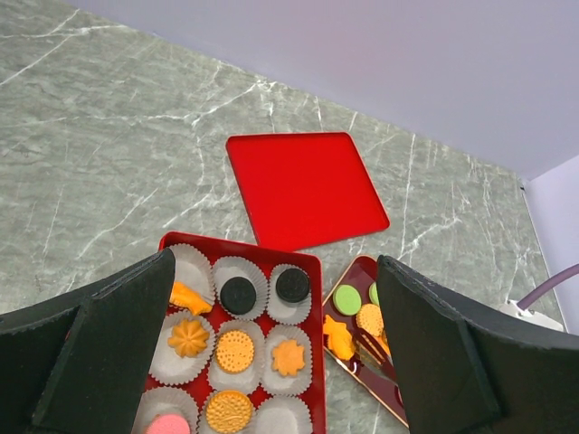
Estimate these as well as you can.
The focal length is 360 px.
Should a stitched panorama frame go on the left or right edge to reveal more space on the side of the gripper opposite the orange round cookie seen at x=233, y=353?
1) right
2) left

1

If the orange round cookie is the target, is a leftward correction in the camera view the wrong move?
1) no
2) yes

1

